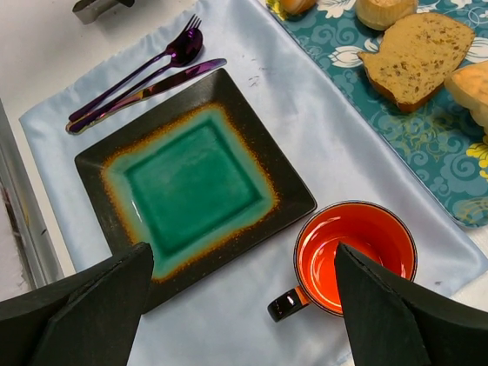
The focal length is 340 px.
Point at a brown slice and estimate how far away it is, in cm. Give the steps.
Pixel: (418, 56)
Edges: (378, 91), (450, 18)
Size in pixels = √((450 − 378)² + (91 − 18)²) = 103 px
Real size ≈ 10.9 cm
Depth = focal length × real size / size in pixels = 340 × 10.9 / 103 = 36.0 cm
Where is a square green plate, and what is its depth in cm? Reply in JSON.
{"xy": [188, 178], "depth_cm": 38.3}
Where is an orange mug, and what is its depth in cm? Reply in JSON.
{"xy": [380, 237], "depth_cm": 29.3}
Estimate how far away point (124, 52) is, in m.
0.458
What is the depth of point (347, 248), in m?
0.138
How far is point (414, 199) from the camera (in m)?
0.328
